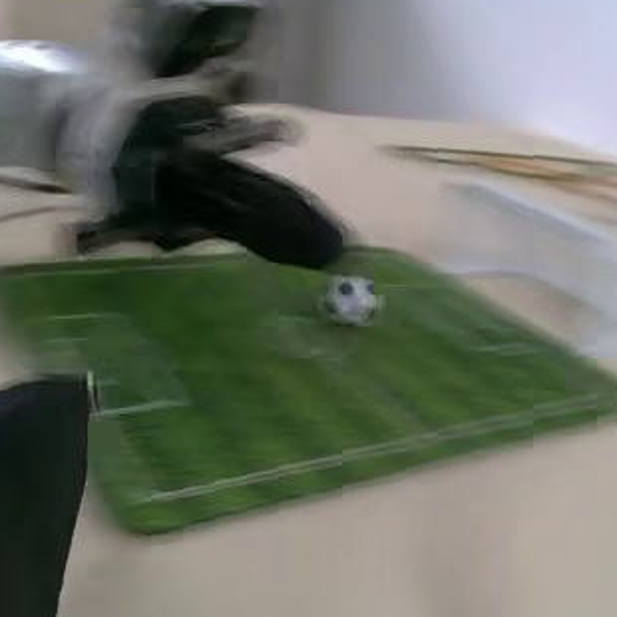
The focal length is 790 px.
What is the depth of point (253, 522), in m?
0.223
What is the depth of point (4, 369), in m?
0.278
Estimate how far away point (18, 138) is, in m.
0.342
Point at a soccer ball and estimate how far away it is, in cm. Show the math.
Location: (353, 303)
Edge pixels: (323, 301), (381, 301)
Size in pixels = 381 - 323 = 58 px
Real size ≈ 2.8 cm
Depth = focal length · real size / size in pixels = 790 · 2.8 / 58 = 38.1 cm
